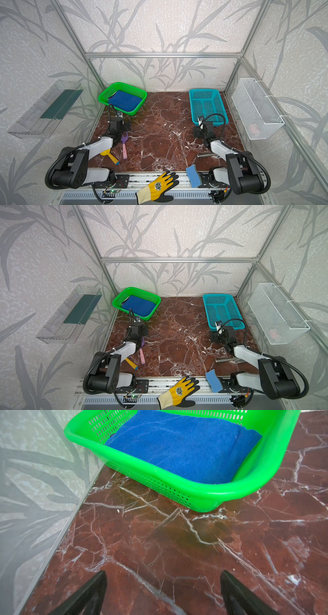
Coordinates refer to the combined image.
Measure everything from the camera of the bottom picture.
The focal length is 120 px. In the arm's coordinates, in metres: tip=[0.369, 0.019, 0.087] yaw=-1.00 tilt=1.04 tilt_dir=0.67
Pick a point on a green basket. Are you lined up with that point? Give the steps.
Green basket: at (156, 471)
Where the gripper would land if lowered straight down: (171, 583)
Offset right in the image ~ -0.002 m
Offset up in the image ~ 0.094 m
Image right, in the arm's axes = (cos(yaw), sin(yaw)) = (cos(-1.00), sin(-1.00)) = (0.540, -0.841)
Image up, in the arm's axes = (-sin(yaw), cos(yaw)) = (0.841, 0.540)
Move = offset right * image right + offset up * image up = -0.002 * (0.540, -0.841) + 0.094 * (0.841, 0.540) = (0.078, 0.052) m
New position = tip + move = (0.369, 0.019) + (0.078, 0.052) = (0.447, 0.071) m
Length of the move = sqrt(0.078**2 + 0.052**2) = 0.094 m
Lined up (within 0.02 m)? 0.094 >= 0.02, so no
